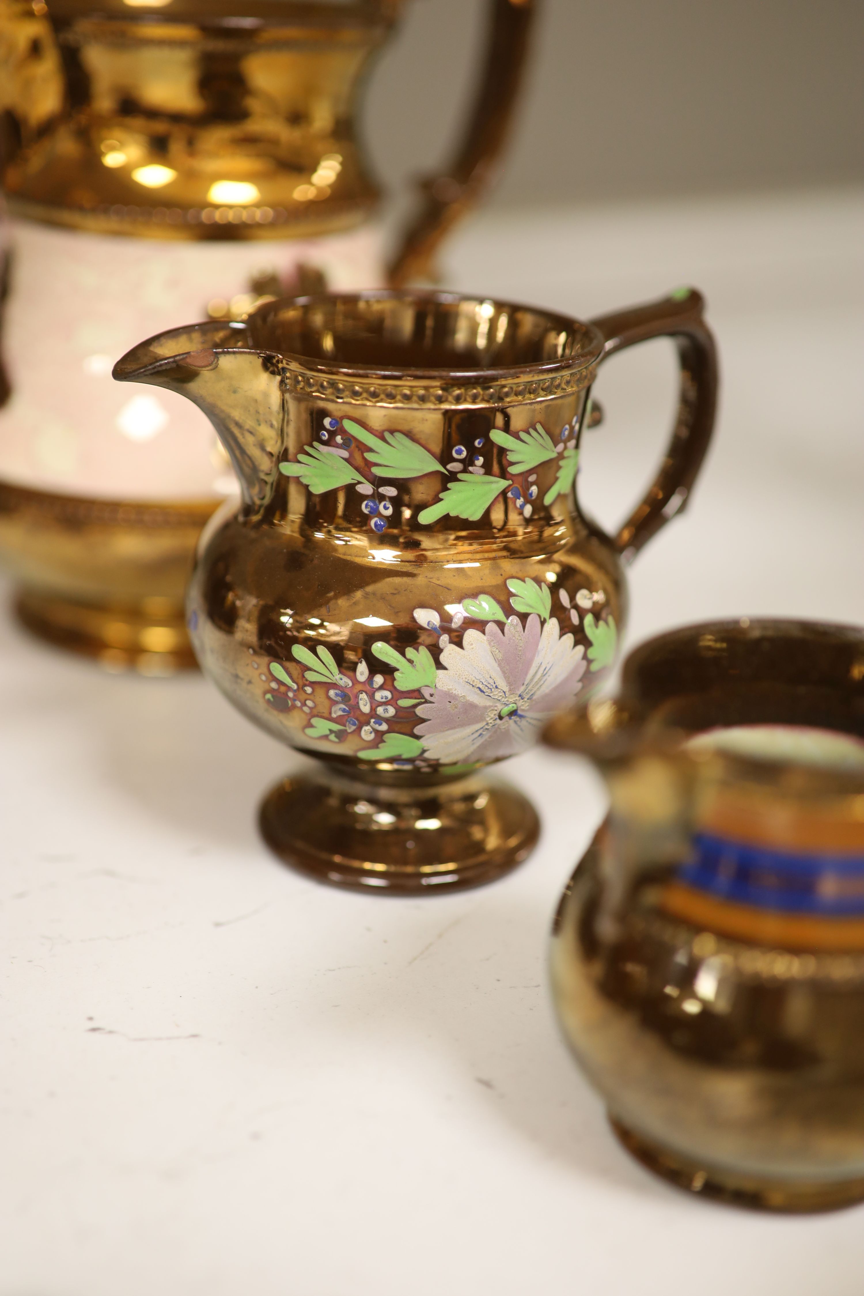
If you stretched a string from the jug handle at x=689, y=405 straight to the copper lustre jug at x=415, y=553, how long would it be (centimetres)? Answer in a sentence.
My estimate is 10.2 centimetres.
If you stretched a string from the jug pedestal foot at x=398, y=832 straight to the jug spout at x=220, y=393, how long would it be (centimetres)? Answer in a sentence.
My estimate is 10.2 centimetres.
If you stretched a string from the beaded band on pitcher at x=434, y=392 straight to the small jug rim at x=437, y=371, how long would it be (centimetres)? Answer in a sentence.
My estimate is 0.4 centimetres.
gripper aperture needed for the jug handle at x=689, y=405 (centimetres)? Answer in a sentence.
My estimate is 2.8 centimetres.
how big is the copper lustre jug at x=415, y=553 lengthwise
(in centimetres) Answer in a sentence.
I'd put the copper lustre jug at x=415, y=553 at 12.0 centimetres.
how long the beaded band on pitcher at x=434, y=392 is (centimetres)? Answer in a sentence.
My estimate is 5.9 centimetres.
